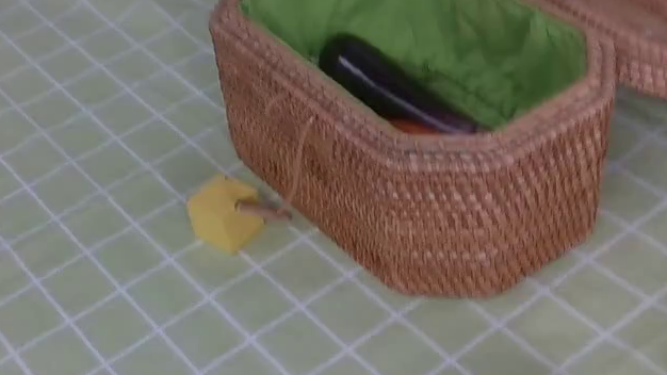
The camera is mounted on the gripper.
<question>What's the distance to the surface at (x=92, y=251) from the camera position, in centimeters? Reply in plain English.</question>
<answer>The surface at (x=92, y=251) appears at a camera distance of 66.9 centimeters.</answer>
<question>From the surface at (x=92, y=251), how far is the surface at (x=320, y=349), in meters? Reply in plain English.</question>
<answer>The real-world distance between the surface at (x=92, y=251) and the surface at (x=320, y=349) is approximately 0.190 meters.</answer>
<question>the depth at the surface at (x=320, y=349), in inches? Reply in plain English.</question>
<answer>The surface at (x=320, y=349) has a depth from the camera of 22.9 inches.</answer>
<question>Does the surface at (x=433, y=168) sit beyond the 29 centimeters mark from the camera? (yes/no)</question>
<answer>Yes.</answer>
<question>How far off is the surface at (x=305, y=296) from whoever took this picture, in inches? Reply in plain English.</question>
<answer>The surface at (x=305, y=296) is at a depth of 24.2 inches.</answer>
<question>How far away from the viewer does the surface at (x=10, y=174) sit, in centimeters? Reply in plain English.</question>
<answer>The surface at (x=10, y=174) appears at a camera distance of 74.3 centimeters.</answer>
